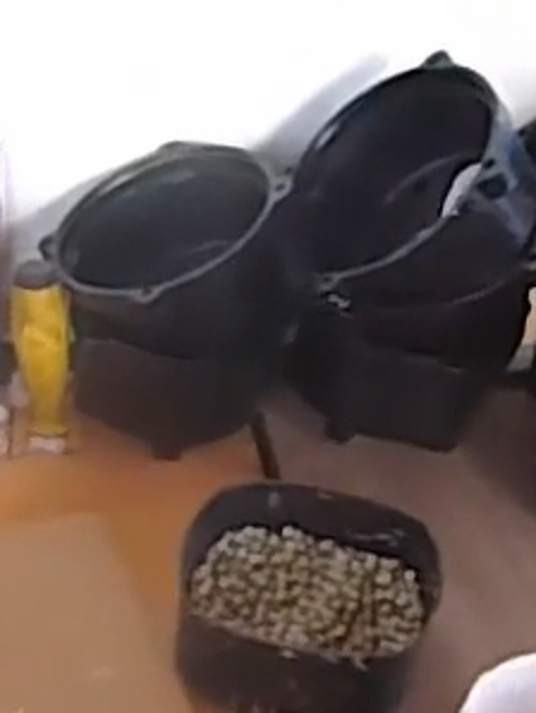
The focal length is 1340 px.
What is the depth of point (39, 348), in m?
0.740
